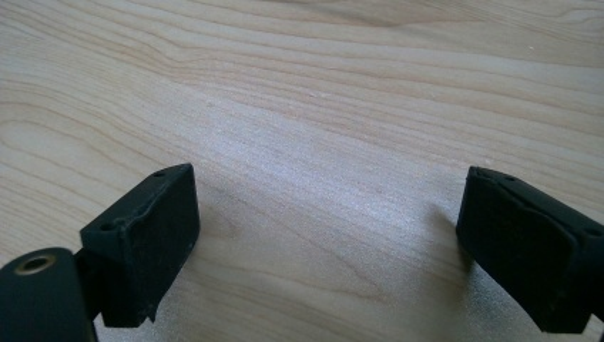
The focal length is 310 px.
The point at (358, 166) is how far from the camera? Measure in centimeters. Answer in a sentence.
The point at (358, 166) sits 11.0 cm from the camera.
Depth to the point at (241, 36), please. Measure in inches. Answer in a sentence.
The camera is separated from the point at (241, 36) by 5.5 in.
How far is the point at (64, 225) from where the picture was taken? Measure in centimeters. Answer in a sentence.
The point at (64, 225) sits 10.0 cm from the camera.
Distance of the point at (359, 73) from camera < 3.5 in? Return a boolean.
False
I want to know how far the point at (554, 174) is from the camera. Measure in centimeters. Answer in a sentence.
Measured from the camera, the point at (554, 174) is 10.9 cm away.
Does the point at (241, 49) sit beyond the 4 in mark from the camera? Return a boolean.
True
